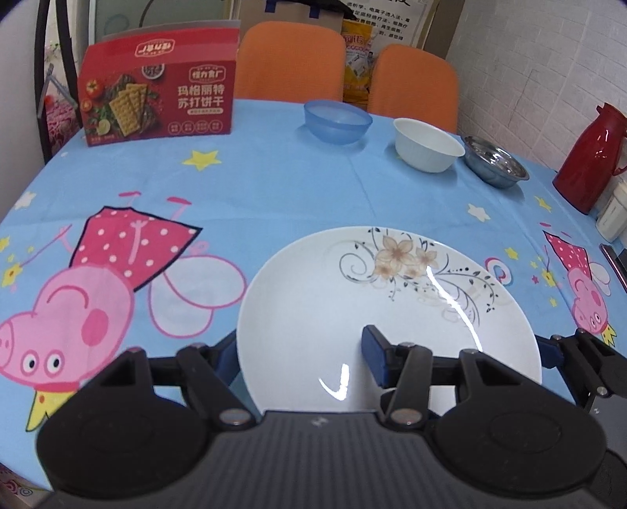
Query: At what distance from the camera does the blue cartoon tablecloth at (274, 203) appear? Use millimeters. A rough figure will do.
Result: From where the picture was taken, the blue cartoon tablecloth at (274, 203) is about 281 mm away.
Query: How far off is the steel bowl at (495, 167) from whoever took this picture? Use millimeters. A rough figure will do.
Result: The z-distance from the camera to the steel bowl at (495, 167) is 388 mm.
Query: Roughly how far is the red cracker box at (157, 98) from the point at (228, 204) in the actual scene? Use millimeters. A rough figure will do.
Result: The distance of the red cracker box at (157, 98) from the point at (228, 204) is about 203 mm.
Query: Say the depth of the red cracker box at (157, 98). Use millimeters. A rough figure will do.
Result: The red cracker box at (157, 98) is at a depth of 291 mm.
Query: Please tell me the depth of the point at (216, 334) as seen from the camera. Use millimeters. A rough figure will do.
Result: The estimated depth of the point at (216, 334) from the camera is 180 mm.
Query: What's the distance to the point at (392, 333) from the camera position? Use millimeters. A rough figure will do.
Result: Looking through the camera, the point at (392, 333) is about 172 mm away.
Query: How much further from the lens than the point at (153, 200) is the white bowl at (426, 150)? Use millimeters. A rough figure will do.
Result: From the camera, the white bowl at (426, 150) is more distant than the point at (153, 200) by 103 mm.
